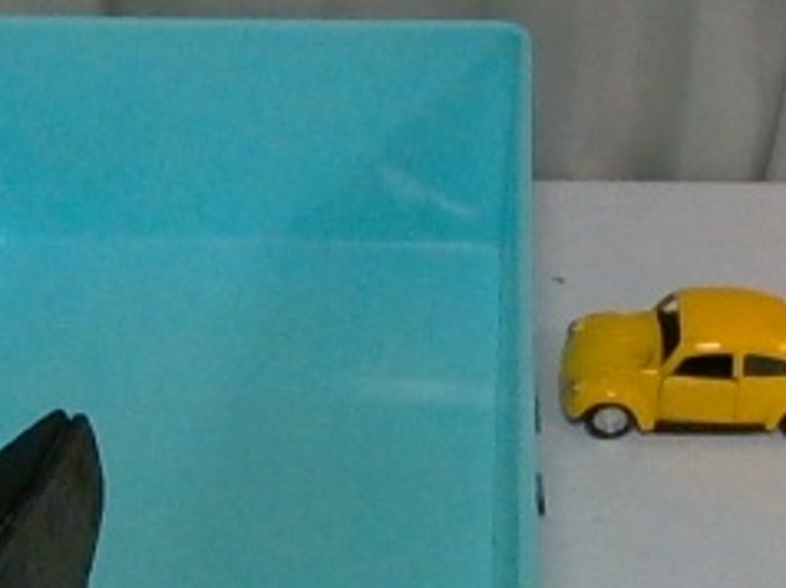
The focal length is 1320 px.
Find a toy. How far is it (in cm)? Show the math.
Position in the image: (724, 358)
Endpoints: (710, 426), (713, 287)
Size in pixels = √((713 − 710)² + (426 − 287)²) = 139 px
True size ≈ 4.8 cm
Distance = focal length × true size / size in pixels = 1320 × 4.8 / 139 = 45.6 cm
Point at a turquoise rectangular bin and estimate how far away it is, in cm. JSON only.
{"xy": [222, 239], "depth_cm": 56.0}
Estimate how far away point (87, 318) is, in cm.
51.6
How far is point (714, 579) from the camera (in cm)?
41.2
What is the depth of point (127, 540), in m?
0.419
